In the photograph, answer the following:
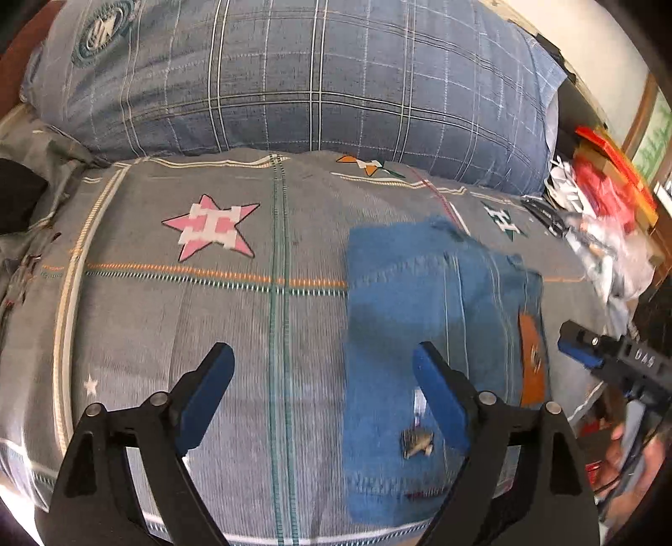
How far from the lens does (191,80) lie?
0.251 metres

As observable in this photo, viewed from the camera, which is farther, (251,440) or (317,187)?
(317,187)

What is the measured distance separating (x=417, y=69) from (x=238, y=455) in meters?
0.479

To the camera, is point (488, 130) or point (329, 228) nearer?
point (329, 228)

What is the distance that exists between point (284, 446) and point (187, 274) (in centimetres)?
15.0

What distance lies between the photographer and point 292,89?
11.77 inches

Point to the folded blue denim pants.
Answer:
(420,303)

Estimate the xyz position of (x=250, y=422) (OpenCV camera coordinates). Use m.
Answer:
(-0.048, 0.092, 0.139)

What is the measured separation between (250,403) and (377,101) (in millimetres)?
411

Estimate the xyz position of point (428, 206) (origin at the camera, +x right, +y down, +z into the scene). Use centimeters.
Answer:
(13.8, -9.4, 32.3)

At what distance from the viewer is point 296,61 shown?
264 mm

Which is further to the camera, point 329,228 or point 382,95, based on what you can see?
point 382,95

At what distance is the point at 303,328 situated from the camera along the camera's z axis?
185 millimetres

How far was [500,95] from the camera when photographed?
287 millimetres

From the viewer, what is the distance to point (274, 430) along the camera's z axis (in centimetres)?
13.9

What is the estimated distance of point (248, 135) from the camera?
0.341 metres

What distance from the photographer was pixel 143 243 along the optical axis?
0.198m

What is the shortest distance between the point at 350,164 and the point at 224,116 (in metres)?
0.206

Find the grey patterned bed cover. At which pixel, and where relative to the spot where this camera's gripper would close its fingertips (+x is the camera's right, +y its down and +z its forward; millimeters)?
[168,319], offset (-117, -2, 34)
